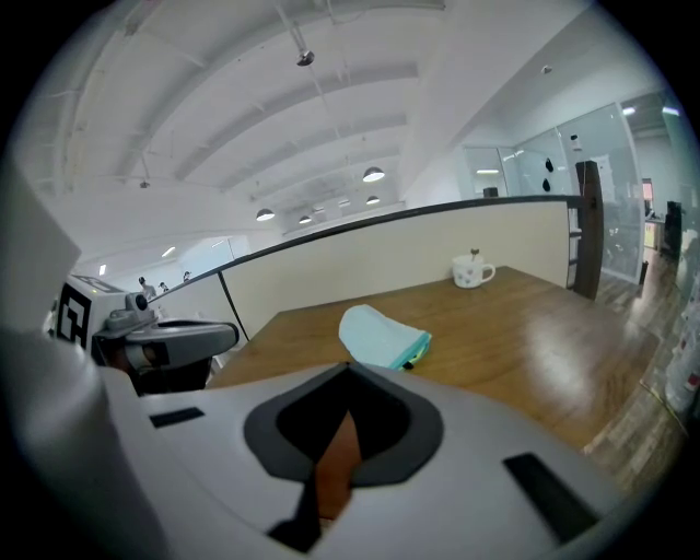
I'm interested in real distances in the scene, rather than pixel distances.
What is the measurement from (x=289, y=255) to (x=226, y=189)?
5.193m

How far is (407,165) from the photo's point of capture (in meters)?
4.021

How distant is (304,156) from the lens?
3.552 meters

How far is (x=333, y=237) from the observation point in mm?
595

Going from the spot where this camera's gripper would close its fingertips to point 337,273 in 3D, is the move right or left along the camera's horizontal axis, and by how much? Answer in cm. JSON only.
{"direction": "left", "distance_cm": 4.9}

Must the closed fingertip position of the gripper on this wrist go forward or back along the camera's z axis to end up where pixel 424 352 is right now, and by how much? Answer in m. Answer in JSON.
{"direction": "forward", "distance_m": 0.173}

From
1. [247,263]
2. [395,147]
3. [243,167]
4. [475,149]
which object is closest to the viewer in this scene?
[247,263]

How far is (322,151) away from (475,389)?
15.984 ft

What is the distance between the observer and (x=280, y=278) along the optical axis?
661 mm

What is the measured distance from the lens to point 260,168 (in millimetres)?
3510

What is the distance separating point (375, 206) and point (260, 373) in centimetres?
549.4

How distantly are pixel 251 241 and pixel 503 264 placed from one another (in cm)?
577.6

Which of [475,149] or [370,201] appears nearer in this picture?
[475,149]

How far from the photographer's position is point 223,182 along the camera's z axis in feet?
11.232

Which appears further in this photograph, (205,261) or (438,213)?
(205,261)

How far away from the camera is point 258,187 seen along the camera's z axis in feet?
13.531

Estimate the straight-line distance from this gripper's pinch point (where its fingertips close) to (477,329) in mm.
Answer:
327

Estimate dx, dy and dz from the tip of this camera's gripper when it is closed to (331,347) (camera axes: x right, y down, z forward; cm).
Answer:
(-4.1, 10.7, 27.0)

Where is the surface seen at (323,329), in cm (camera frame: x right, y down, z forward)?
(-8.5, 14.5, 46.7)

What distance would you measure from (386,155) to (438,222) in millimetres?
4962

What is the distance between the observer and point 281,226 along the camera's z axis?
17.796 ft

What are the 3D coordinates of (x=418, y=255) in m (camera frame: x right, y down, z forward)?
(0.243, -0.092, 0.579)

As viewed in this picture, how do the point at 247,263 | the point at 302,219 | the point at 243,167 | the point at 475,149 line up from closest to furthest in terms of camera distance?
the point at 247,263 → the point at 475,149 → the point at 243,167 → the point at 302,219

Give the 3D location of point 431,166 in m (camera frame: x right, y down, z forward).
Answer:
(1.853, -2.657, 3.194)

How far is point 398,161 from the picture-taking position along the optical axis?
169.74 inches

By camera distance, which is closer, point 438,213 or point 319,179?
point 438,213

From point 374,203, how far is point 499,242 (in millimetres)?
5149
